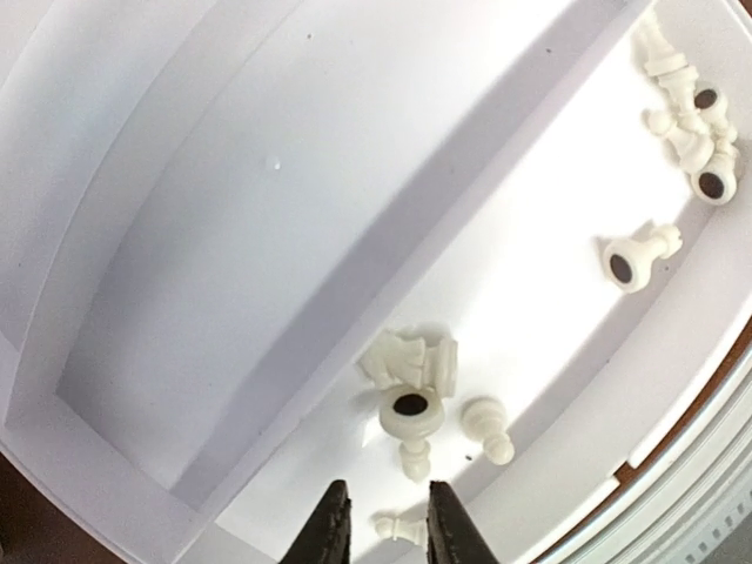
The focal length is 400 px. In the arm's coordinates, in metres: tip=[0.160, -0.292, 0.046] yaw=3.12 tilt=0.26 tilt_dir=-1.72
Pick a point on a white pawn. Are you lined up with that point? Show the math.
White pawn: at (484, 416)
Where the gripper would land: (387, 435)
Gap right in the picture ≈ 0.031 m
Gap up in the picture ≈ 0.009 m
Picture right, in the arm's axes = (cos(yaw), sin(yaw)) = (cos(3.12), sin(3.12)) = (-1.000, 0.022)
Picture up, in the arm's axes = (-sin(yaw), cos(yaw)) = (-0.022, -1.000)
Move = gap right × picture right + gap up × picture up = 0.031 × (-1.000, 0.022) + 0.009 × (-0.022, -1.000) = (-0.031, -0.008) m
Goal = tip + move = (0.160, -0.292) + (-0.031, -0.008) = (0.129, -0.300) m
Length of the move = √((-0.031)² + (-0.008)²) = 0.032 m
Lined up (within 0.02 m)? 0.032 ≥ 0.02, so no
